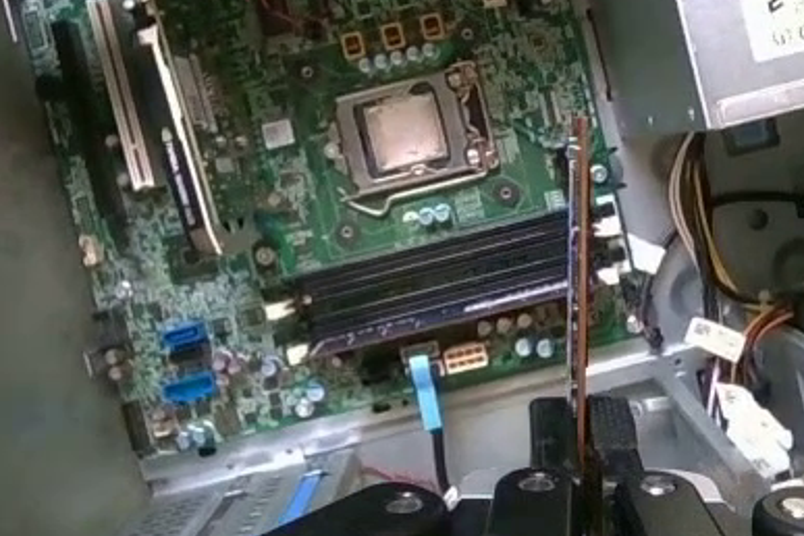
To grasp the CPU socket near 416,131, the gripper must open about 6.8 cm.
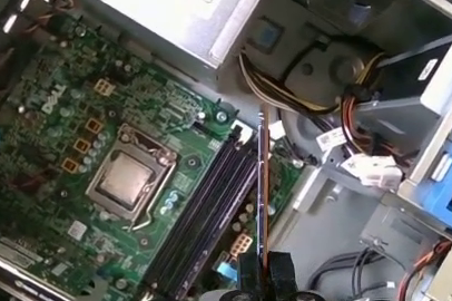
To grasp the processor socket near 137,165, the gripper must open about 4.8 cm.
